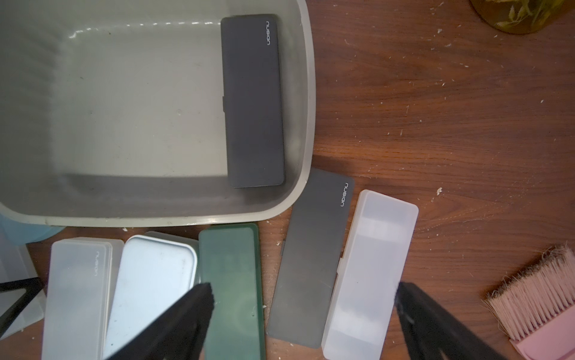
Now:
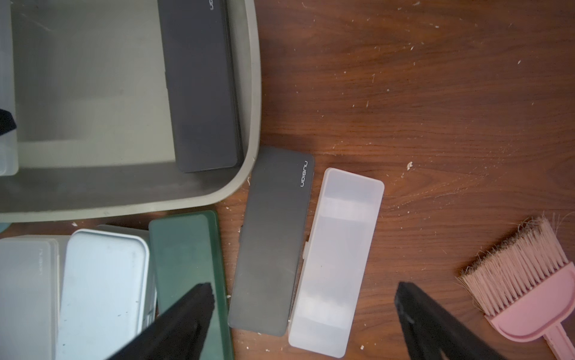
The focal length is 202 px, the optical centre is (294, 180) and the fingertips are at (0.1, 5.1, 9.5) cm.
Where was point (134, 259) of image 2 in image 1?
[183, 266]
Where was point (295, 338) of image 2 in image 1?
[329, 351]
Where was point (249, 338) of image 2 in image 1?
[282, 349]
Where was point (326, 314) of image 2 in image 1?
[359, 329]
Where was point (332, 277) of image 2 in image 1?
[365, 293]
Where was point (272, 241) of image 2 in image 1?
[311, 255]
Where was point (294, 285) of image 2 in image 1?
[330, 299]
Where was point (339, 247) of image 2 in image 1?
[374, 265]
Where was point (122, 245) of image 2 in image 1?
[173, 252]
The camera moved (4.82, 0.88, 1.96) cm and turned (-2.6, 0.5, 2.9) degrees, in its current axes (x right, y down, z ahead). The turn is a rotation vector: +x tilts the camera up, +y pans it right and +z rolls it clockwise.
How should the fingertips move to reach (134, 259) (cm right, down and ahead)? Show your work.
Match in image 1: (183, 266)
Lens distortion: small
With the camera's turn undone = (183, 266) rotated by (2.6, -0.5, -2.9) degrees = (187, 261)
Shift in x = 187 - 134 = 53 px
Pixels from centre = 187 - 294 = -107 px
Depth = (focal length · move right - pixels from centre · move ahead) / shift = (202 · 4.82 - (-107) · 1.96) / 53 = (973.64 - (-209.72)) / 53 = 1183.36 / 53 = 22.3 cm
Right of the camera ≈ -17.8 cm
Down from the camera ≈ 8.1 cm
Offset = (right, down, depth) - fingertips = (-17.8, 8.1, 22.3) - (0.1, 5.1, 9.5) = (-17.9, 3.0, 12.8) cm
Between the fingers? no
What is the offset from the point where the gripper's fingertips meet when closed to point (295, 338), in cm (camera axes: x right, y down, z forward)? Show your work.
Match in image 1: (329, 351)
Lens distortion: small
With the camera's turn undone = (329, 351) rotated by (2.6, -0.5, -2.9) degrees = (334, 334)
Shift in x = 334 - 295 = 39 px
Pixels from centre = 334 - 294 = 40 px
Depth = (focal length · move right - pixels from centre · move ahead) / shift = (202 · 4.82 - 40 · 1.96) / 39 = (973.64 - 78.4) / 39 = 895.24 / 39 = 23.0 cm
Right of the camera ≈ 0.0 cm
Down from the camera ≈ 16.7 cm
Offset = (right, down, depth) - fingertips = (0.0, 16.7, 23.0) - (0.1, 5.1, 9.5) = (-0.1, 11.6, 13.5) cm
Between the fingers? no
